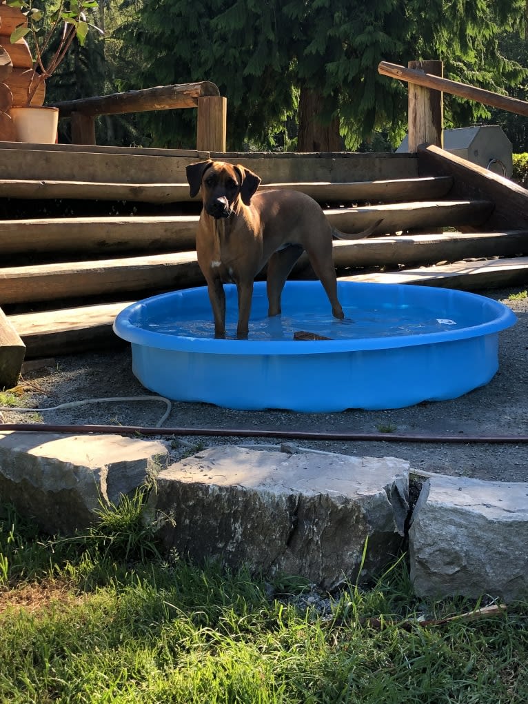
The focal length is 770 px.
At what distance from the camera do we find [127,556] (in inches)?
113

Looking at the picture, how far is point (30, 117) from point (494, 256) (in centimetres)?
533

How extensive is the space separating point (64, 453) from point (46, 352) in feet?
7.25

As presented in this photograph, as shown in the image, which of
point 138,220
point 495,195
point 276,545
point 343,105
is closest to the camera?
point 276,545

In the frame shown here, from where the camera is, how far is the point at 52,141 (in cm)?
834

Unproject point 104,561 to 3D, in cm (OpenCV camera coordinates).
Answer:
(-58, 76, 277)

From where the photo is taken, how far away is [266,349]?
4133mm

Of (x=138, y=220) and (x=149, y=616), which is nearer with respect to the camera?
(x=149, y=616)

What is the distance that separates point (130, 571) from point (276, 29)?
1324cm

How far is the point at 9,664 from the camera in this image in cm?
226

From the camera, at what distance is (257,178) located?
15.8ft

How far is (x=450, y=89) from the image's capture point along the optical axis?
916 centimetres

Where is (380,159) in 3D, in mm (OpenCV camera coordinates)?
(1410, -2334, 9312)

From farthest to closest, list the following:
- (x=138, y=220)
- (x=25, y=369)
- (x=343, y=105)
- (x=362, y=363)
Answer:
(x=343, y=105), (x=138, y=220), (x=25, y=369), (x=362, y=363)

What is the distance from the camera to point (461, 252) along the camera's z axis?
8.47 metres

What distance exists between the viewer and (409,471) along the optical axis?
2.96 meters

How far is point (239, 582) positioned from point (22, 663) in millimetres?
724

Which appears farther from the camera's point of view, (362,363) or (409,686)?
(362,363)

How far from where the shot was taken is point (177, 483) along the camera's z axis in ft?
9.37

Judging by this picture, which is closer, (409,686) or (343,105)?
(409,686)

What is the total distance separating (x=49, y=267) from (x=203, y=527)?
359 centimetres

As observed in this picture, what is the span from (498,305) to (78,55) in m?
16.9

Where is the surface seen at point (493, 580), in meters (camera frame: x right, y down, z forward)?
(0.74, 0.74, 2.48)
